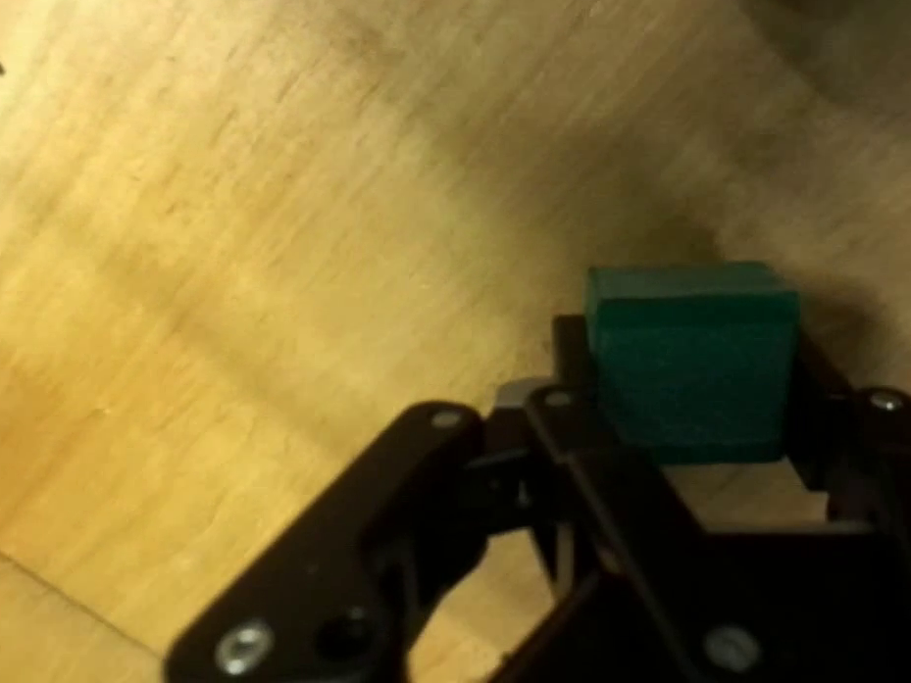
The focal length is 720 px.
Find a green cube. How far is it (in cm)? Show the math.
Position in the image: (691, 323)
Edges: (596, 365), (792, 361)
Size in pixels = sqrt((792 - 596)^2 + (365 - 361)^2) = 196 px
Physical size ≈ 4.0 cm
Distance from the camera = focal length * physical size / size in pixels = 720 * 4.0 / 196 = 14.7 cm
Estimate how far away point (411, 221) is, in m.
0.21
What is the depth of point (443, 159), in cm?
20.0
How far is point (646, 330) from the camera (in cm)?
14.4
